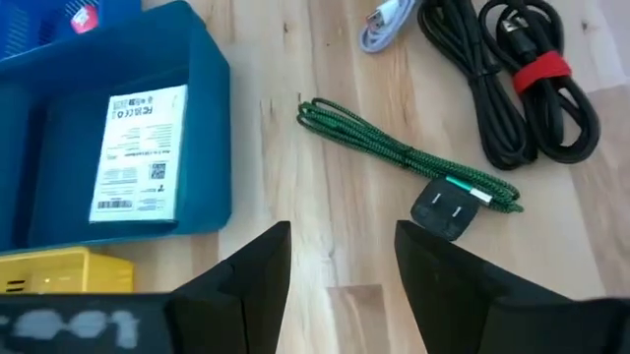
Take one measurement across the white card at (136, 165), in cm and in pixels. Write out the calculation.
Actual size: about 11.4 cm
Edge pixels: (131, 221), (144, 91)
Size in pixels = sqrt((144 - 131)^2 + (221 - 91)^2) = 131 px
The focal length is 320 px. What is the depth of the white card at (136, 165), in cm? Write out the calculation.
Distance = focal length * actual size / size in pixels = 320 * 11.4 / 131 = 27.8 cm
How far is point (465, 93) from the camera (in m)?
0.238
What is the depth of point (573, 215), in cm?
20.2
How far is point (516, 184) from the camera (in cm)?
21.5
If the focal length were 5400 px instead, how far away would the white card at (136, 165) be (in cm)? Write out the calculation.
Distance = focal length * actual size / size in pixels = 5400 * 11.4 / 131 = 469.9 cm
